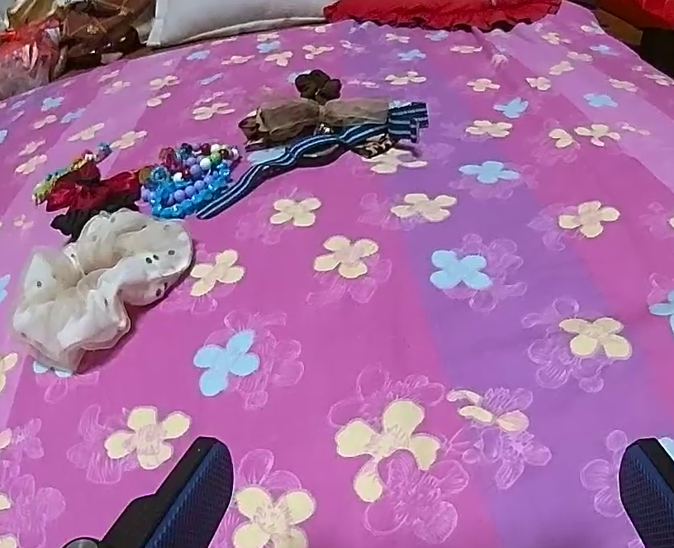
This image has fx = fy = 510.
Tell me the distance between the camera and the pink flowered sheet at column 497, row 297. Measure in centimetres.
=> 28.1 cm
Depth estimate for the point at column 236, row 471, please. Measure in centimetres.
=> 21.6 cm
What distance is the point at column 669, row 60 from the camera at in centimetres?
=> 101.4 cm
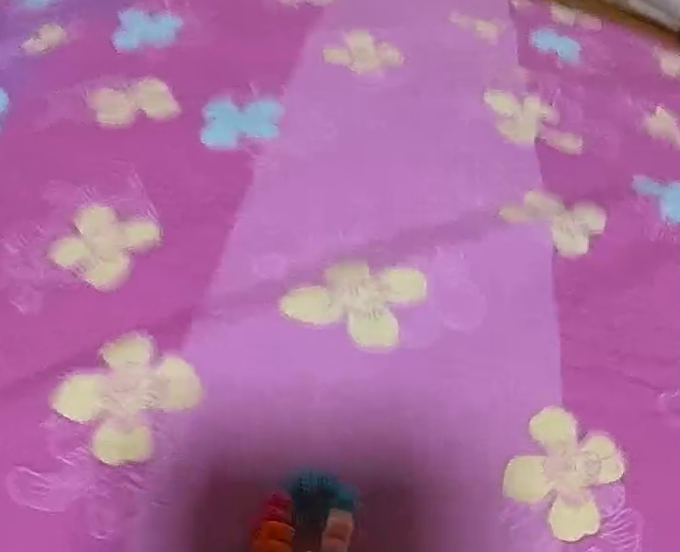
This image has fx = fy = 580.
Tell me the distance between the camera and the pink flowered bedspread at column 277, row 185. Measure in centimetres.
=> 21.9 cm
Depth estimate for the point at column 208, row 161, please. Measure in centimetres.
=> 22.6 cm
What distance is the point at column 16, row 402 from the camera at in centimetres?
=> 15.2 cm
